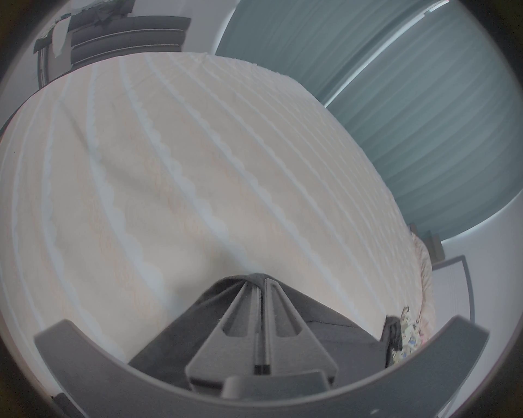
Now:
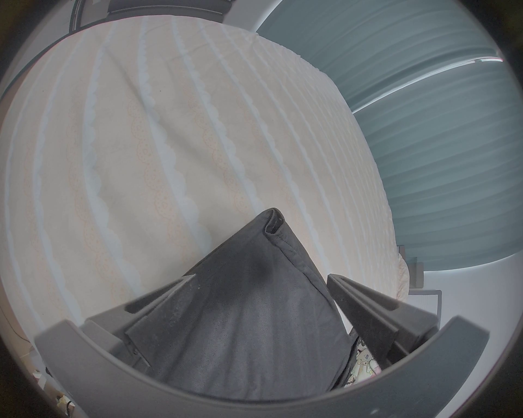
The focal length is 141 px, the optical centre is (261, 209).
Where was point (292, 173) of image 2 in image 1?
[258, 178]
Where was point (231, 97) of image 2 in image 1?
[176, 117]
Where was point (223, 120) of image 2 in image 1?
[166, 142]
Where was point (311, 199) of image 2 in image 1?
[290, 202]
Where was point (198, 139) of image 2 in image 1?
[138, 168]
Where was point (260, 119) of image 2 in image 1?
[211, 130]
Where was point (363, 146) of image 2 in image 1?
[343, 134]
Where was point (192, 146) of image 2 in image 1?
[133, 177]
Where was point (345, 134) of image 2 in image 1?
[319, 126]
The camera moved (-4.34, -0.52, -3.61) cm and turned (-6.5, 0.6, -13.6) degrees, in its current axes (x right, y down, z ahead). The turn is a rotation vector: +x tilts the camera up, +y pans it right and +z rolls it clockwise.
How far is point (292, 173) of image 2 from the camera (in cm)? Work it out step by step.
Same point in image 1: (258, 178)
Lens distortion: small
Corrected for the turn = (258, 178) rotated by (6.5, -0.6, 13.6) degrees = (266, 161)
Shift in x = 266 - 292 = -26 px
Pixels from centre = 266 - 261 = 5 px
Depth = (focal length * move right - pixels from centre * move ahead) / shift = (141 * (-4.34) - 5 * (-3.61)) / (-26) = (-611.94 - (-18.05)) / (-26) = -593.89 / (-26) = 22.8 cm
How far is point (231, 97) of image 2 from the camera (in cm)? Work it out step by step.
Same point in image 1: (176, 117)
Lens distortion: too large to triangulate
Depth ~ 18.4 cm
